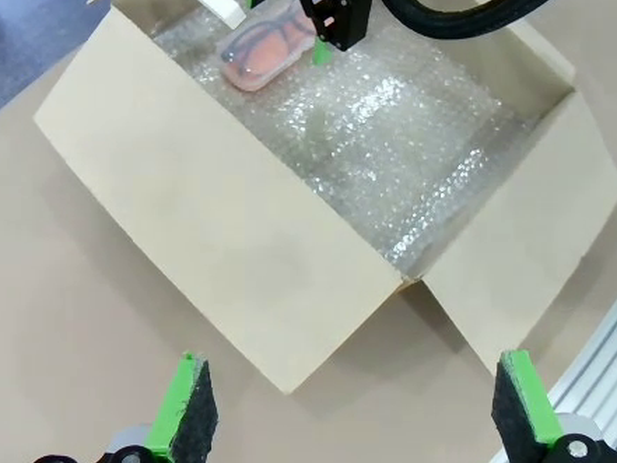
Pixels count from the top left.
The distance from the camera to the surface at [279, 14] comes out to 47.9 cm.
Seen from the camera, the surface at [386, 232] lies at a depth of 45.6 cm.
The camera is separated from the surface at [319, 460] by 41.2 cm.
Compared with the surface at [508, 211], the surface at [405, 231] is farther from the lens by 7.7 cm.
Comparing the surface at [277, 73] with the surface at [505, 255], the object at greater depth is the surface at [277, 73].
